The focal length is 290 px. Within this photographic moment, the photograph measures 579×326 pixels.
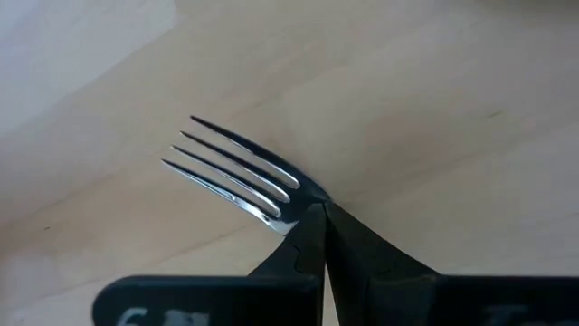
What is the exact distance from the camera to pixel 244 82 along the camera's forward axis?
4.66 inches

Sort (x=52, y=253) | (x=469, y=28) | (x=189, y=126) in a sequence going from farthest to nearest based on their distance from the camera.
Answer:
(x=52, y=253)
(x=189, y=126)
(x=469, y=28)

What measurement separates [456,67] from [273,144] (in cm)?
7.1

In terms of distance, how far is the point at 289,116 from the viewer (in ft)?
0.378

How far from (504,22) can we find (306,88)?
0.226 ft

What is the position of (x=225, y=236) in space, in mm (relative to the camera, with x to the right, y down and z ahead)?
(-29, 31, 126)

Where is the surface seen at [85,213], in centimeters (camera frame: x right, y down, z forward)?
(-10.2, 2.3, 14.3)

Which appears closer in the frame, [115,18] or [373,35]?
[373,35]

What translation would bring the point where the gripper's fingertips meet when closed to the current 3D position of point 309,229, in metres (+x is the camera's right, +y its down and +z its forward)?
(-0.005, -0.001, -0.028)

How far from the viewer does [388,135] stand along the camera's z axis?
0.352 ft

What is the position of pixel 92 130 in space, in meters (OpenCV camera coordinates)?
(-0.095, -0.017, 0.138)

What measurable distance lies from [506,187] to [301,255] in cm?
8.0

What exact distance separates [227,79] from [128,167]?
6.3cm

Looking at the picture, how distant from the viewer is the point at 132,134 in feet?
0.435

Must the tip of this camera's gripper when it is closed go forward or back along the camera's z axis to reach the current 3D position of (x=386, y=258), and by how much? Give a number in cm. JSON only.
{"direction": "back", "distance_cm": 4.5}

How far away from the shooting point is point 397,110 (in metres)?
0.106

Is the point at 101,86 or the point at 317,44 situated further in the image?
the point at 101,86

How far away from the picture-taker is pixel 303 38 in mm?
111

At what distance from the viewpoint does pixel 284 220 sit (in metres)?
0.118

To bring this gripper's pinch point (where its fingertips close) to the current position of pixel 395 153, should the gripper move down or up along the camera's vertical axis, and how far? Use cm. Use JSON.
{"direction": "up", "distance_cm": 2.4}

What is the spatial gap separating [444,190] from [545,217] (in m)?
0.032

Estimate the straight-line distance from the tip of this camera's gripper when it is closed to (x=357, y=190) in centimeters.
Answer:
1.8

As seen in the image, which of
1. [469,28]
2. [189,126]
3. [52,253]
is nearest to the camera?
[469,28]

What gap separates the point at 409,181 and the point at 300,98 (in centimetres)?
5.1

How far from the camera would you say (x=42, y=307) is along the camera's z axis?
154mm

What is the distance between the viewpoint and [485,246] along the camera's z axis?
103mm

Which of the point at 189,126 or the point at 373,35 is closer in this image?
the point at 373,35
